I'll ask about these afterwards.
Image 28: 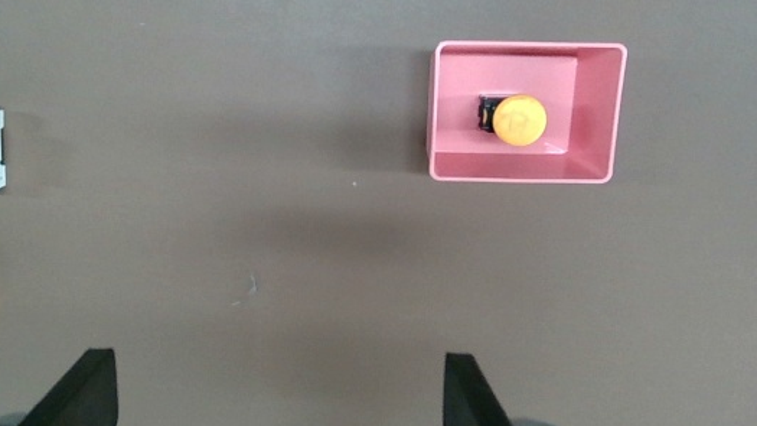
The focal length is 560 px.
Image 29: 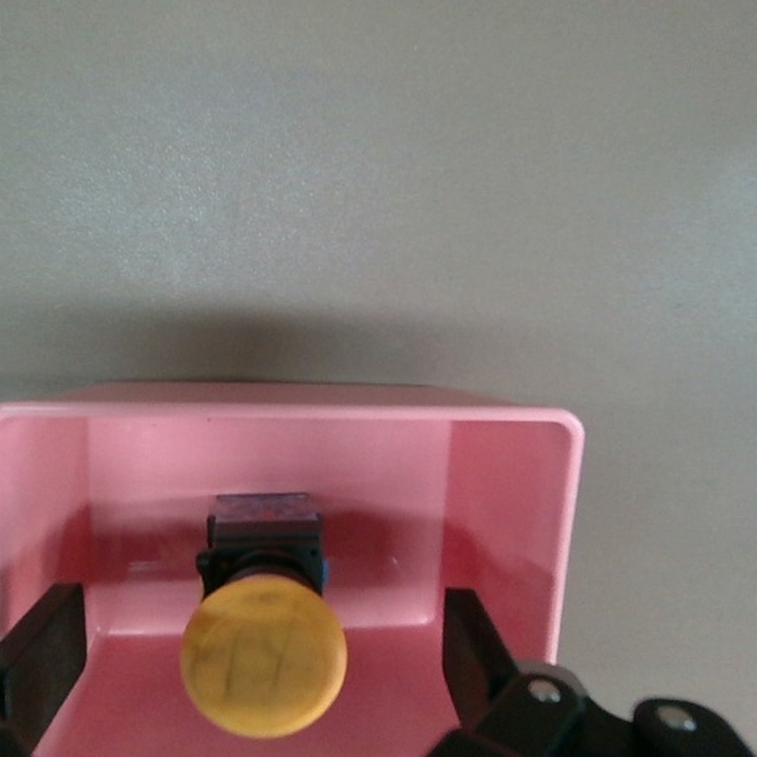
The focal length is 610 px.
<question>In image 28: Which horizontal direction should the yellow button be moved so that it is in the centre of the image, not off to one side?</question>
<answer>Left</answer>
